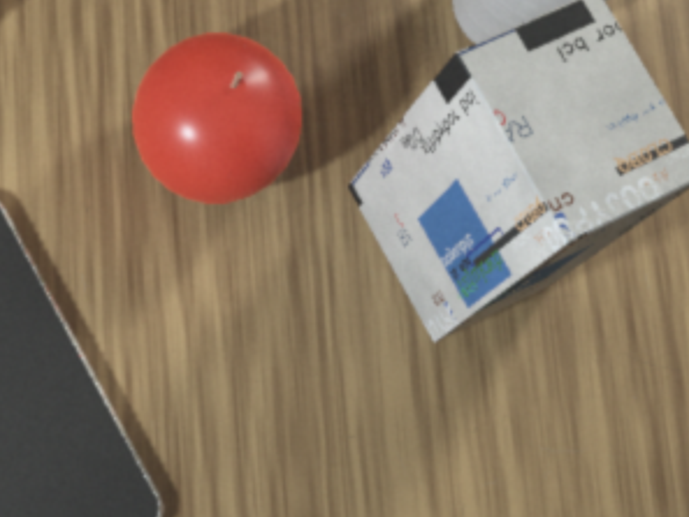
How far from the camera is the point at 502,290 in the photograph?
1.884 feet

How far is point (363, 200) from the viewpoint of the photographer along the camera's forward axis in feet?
2.118

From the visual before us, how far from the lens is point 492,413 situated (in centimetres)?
64.0

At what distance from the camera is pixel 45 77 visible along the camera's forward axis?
2.068ft

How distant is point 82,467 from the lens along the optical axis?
57.3 cm

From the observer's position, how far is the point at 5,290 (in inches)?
23.12

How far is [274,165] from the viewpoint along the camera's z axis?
1.961ft

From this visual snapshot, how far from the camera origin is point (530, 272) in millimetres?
557
